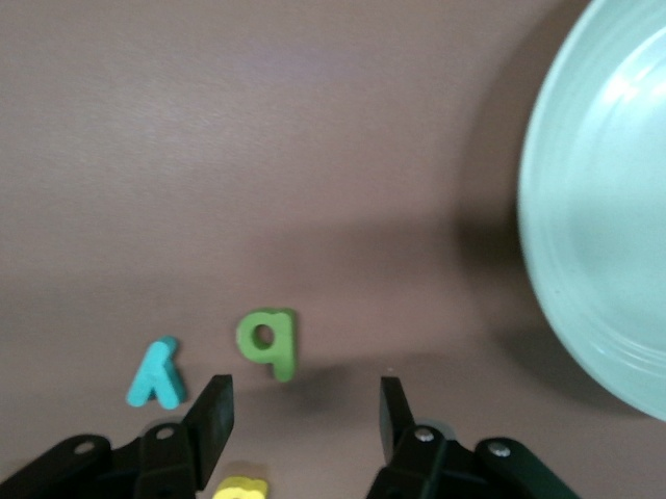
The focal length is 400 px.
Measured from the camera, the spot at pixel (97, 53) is 0.17 m away.
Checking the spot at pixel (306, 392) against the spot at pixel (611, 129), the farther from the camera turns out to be the spot at pixel (306, 392).
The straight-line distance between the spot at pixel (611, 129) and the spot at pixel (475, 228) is 0.06 m.
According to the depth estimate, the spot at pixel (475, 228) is 0.17 m from the camera.
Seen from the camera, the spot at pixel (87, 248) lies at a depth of 0.18 m.
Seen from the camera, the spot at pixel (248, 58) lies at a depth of 0.16 m.
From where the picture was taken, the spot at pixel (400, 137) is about 0.17 m away.
